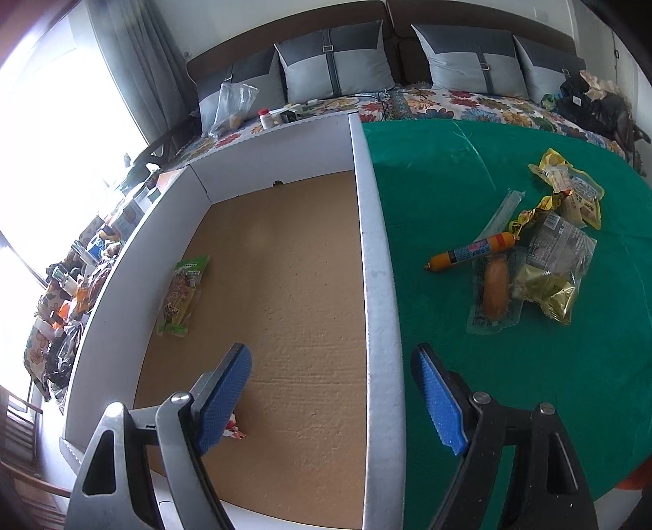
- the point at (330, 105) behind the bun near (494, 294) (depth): 721 mm
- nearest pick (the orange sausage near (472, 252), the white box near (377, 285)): the white box
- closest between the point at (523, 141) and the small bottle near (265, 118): the point at (523, 141)
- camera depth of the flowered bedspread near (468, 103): 701 mm
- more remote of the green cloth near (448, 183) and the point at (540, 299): the green cloth near (448, 183)
